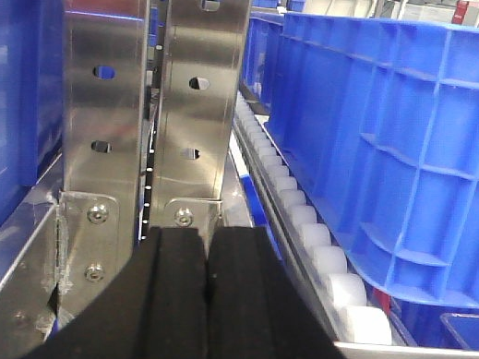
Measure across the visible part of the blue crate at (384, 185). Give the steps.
True span ≈ 16.7 cm
Edges: (379, 288), (393, 20)
Apparent span = √((393 - 379)² + (288 - 20)²) = 268 px
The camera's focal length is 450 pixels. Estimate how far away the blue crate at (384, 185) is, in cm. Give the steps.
Distance from the camera = focal length · true span / apparent span = 450 · 16.7 / 268 = 28.0 cm
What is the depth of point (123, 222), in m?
0.31
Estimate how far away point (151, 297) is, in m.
0.08
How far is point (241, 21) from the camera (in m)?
0.27
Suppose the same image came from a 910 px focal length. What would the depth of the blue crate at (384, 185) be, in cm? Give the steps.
Distance from the camera = focal length · true span / apparent span = 910 · 16.7 / 268 = 56.7 cm
